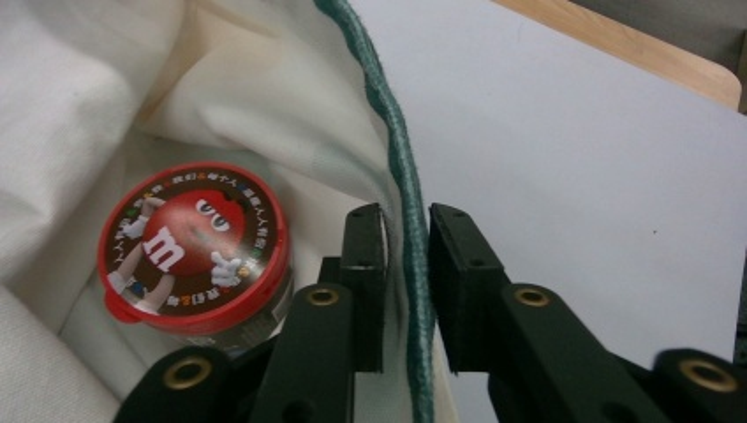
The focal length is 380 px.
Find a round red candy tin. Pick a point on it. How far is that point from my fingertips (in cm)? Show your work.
Where the fingertips would meet: pixel (402, 233), depth: about 11.2 cm
Round red candy tin: pixel (196, 242), depth: about 13.2 cm
Ahead = object depth - fingertip depth = 13.2 - 11.2 = 2.0 cm
Right of the fingertips: about -7.0 cm
Down from the fingertips: about 0.4 cm
Total distance = sqrt(ahead^2 + right^2 + down^2) = sqrt(2.0^2 + (-7.0)^2 + 0.4^2) = 7.3 cm
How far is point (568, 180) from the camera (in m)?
0.257
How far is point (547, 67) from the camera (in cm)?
31.2
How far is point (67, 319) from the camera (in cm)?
18.0
